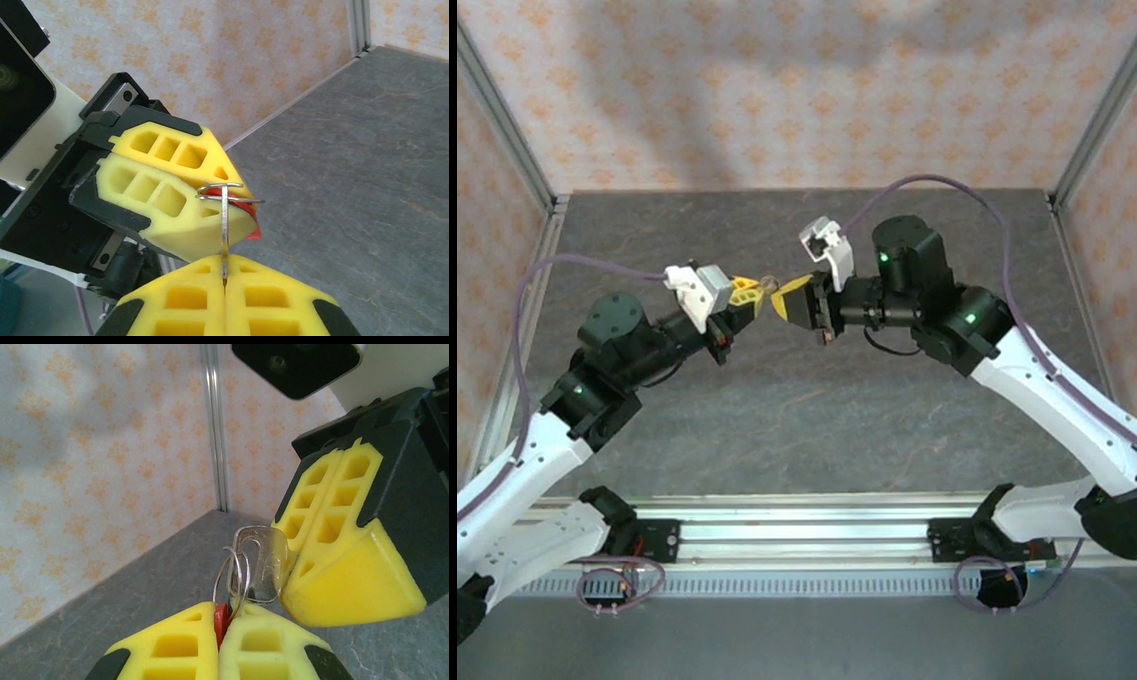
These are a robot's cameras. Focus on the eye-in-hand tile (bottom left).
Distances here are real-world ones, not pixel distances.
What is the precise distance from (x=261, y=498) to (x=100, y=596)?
55.0 cm

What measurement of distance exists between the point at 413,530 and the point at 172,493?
2.505 feet

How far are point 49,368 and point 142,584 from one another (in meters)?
0.478

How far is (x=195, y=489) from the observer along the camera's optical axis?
89.2 cm

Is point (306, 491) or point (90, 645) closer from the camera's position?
point (306, 491)

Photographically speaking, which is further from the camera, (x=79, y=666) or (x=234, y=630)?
(x=79, y=666)

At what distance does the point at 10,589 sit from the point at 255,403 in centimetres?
72.6

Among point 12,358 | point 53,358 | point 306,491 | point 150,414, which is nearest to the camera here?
point 306,491

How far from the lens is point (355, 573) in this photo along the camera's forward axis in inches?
3.13

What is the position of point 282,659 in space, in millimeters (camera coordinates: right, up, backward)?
(13, -31, -58)

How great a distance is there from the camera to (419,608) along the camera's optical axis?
81mm

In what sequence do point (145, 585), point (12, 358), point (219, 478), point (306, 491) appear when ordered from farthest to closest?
point (219, 478) > point (145, 585) > point (12, 358) > point (306, 491)

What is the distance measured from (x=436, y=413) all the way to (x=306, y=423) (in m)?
0.676

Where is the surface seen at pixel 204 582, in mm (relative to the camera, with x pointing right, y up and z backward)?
(-38, -160, -640)

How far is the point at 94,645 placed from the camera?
50.6 centimetres

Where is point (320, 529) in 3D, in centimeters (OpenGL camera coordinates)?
(3.4, -0.6, -9.3)

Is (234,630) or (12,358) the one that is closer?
(234,630)

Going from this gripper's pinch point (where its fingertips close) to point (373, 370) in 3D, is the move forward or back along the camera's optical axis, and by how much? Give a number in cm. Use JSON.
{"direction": "forward", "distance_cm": 2.1}

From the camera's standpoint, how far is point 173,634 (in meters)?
0.071

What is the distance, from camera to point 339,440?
119 millimetres

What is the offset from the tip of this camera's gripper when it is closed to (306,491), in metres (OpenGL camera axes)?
(0.033, 0.043, -0.018)

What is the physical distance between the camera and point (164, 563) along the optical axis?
0.715 m

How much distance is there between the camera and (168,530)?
830 millimetres

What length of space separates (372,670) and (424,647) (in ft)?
0.343

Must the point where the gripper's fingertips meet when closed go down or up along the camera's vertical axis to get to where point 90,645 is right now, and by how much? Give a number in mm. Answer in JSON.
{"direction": "down", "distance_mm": 213}

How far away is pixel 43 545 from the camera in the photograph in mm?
558

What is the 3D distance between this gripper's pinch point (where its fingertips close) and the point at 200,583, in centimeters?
56.0
